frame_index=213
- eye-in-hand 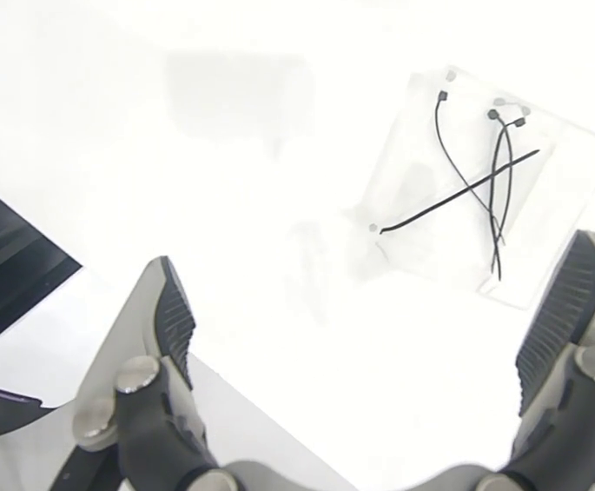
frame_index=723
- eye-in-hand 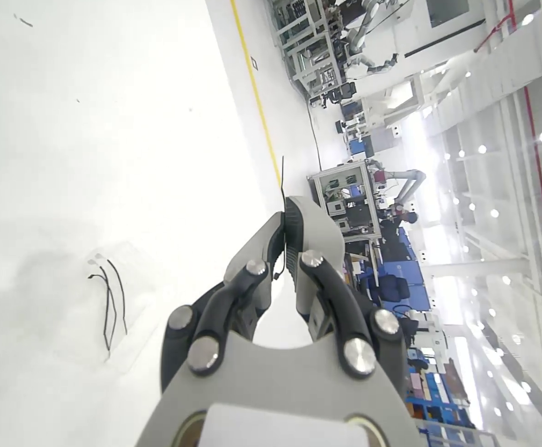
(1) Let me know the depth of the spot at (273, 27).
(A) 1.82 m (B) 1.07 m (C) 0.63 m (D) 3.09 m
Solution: D
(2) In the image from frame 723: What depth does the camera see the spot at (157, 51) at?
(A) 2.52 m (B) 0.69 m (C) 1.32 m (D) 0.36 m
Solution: D
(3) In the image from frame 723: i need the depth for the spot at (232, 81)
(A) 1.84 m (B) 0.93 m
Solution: A
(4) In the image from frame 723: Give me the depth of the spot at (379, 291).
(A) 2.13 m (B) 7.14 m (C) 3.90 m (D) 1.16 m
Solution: C
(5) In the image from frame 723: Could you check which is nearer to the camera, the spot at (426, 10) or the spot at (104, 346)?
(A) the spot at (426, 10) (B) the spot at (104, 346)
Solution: B
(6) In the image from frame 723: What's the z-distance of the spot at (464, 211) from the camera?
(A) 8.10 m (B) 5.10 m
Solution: B
